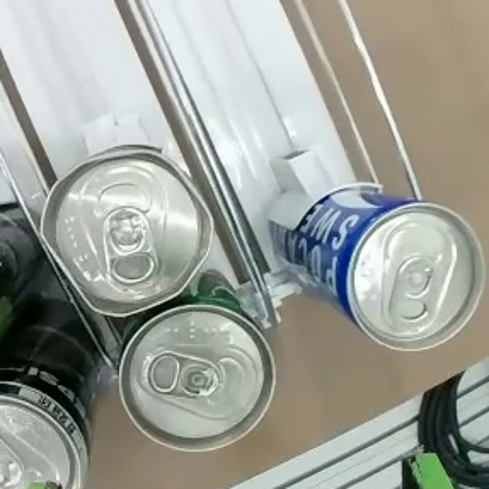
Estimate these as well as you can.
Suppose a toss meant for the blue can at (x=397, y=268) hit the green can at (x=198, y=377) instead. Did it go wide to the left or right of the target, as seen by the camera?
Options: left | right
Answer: left
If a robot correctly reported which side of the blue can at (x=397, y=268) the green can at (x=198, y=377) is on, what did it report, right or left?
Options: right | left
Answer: left
